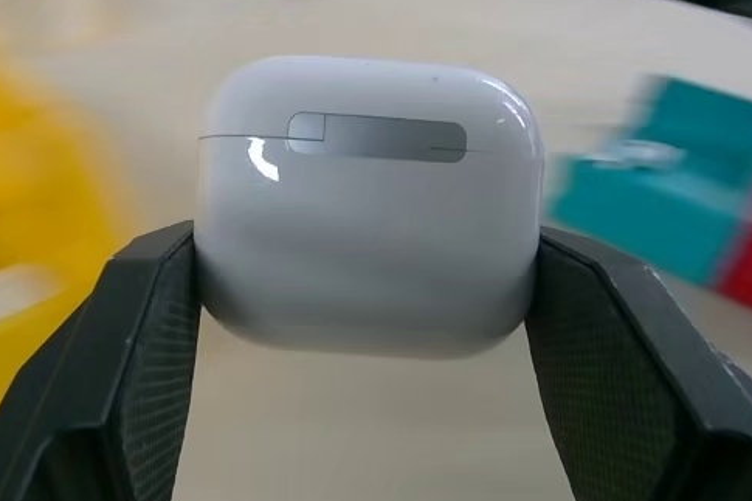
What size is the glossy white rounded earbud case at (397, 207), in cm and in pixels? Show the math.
Actual size ≈ 4.9 cm
Edge pixels: (199, 196), (538, 215)
Apparent size = √((538 − 199)² + (215 − 196)²) = 340 px
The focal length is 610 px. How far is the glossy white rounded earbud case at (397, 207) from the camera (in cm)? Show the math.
Depth = focal length × actual size ÷ apparent size = 610 × 4.9 ÷ 340 = 8.8 cm
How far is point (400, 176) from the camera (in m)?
0.086
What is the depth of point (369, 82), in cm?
8.8
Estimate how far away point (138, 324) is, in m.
0.067
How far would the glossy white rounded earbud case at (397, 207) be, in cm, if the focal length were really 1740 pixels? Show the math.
Depth = focal length × actual size ÷ apparent size = 1740 × 4.9 ÷ 340 = 25.1 cm
